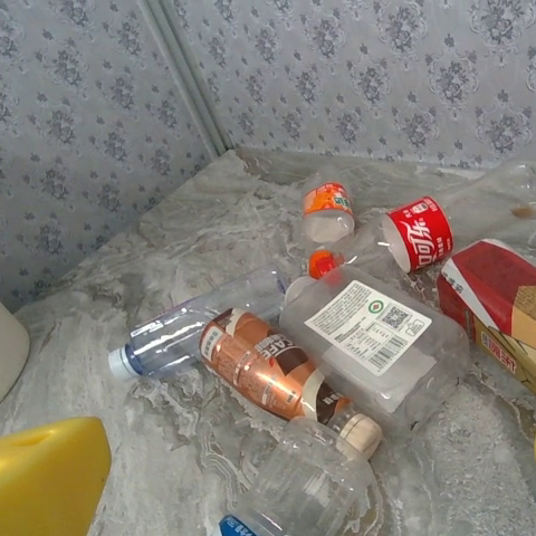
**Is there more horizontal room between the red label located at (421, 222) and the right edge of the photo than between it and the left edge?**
No.

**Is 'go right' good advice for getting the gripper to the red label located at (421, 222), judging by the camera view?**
Yes.

